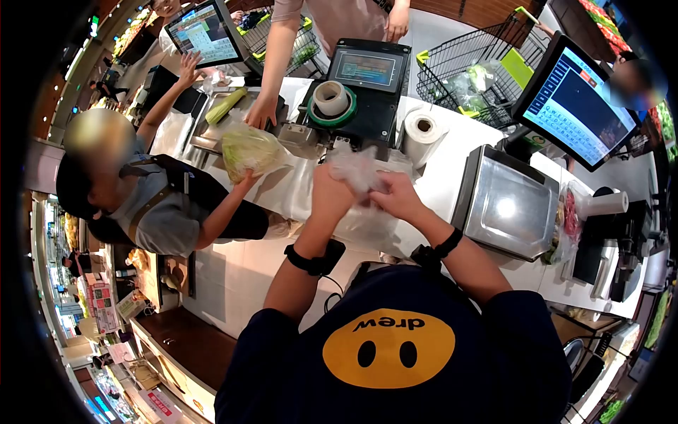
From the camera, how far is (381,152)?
1.526ft

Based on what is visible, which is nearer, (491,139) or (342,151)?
(342,151)

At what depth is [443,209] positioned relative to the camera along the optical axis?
729mm

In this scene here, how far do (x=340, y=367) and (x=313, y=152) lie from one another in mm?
372

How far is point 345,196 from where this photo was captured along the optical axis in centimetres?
33.1

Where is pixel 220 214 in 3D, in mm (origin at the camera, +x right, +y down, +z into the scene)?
(-458, 13, 652)

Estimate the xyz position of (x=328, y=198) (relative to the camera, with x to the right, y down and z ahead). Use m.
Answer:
(-0.038, -0.018, 0.331)

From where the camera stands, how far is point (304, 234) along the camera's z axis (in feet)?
1.142

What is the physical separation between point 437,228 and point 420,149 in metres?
0.245

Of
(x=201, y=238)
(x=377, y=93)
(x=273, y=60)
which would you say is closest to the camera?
(x=377, y=93)

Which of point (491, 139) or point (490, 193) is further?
point (491, 139)

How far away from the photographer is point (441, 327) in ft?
0.845

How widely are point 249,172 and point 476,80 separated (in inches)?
53.49

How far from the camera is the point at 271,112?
0.607 meters

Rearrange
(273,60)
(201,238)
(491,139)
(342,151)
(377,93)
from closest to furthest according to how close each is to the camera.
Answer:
(342,151) → (377,93) → (273,60) → (201,238) → (491,139)

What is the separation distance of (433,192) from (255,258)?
1.478 m

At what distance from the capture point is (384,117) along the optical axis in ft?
1.230

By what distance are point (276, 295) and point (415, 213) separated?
0.299 m

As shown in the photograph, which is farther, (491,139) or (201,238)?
(491,139)

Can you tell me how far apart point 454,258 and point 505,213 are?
1.129 feet

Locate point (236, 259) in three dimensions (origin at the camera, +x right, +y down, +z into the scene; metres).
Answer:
(-0.996, 0.415, 1.632)

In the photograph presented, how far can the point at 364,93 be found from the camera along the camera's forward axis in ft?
1.243

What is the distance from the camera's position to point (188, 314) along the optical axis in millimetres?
1601
